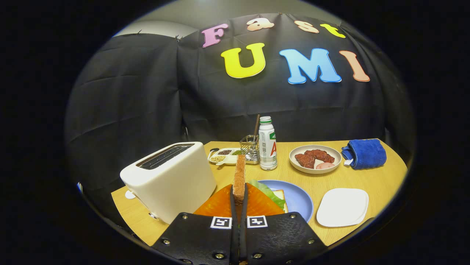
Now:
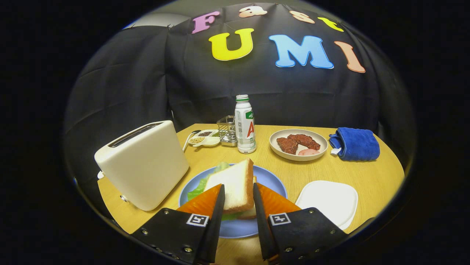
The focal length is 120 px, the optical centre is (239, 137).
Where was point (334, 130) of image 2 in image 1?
[345, 143]
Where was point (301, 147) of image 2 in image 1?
[318, 162]
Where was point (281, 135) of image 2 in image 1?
[298, 152]
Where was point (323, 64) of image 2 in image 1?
[332, 78]
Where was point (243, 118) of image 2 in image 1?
[267, 139]
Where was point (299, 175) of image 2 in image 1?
[318, 185]
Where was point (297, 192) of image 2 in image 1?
[318, 200]
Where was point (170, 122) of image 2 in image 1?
[201, 144]
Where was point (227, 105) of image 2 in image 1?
[243, 123]
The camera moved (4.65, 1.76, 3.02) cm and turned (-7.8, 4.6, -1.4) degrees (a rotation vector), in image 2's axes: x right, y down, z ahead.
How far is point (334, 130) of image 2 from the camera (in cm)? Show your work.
Same point in image 1: (345, 143)
Lens distortion: too large to triangulate
Depth ~ 46.0 cm
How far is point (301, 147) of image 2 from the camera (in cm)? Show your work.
Same point in image 1: (318, 162)
Lens distortion: too large to triangulate
Depth ~ 36.2 cm
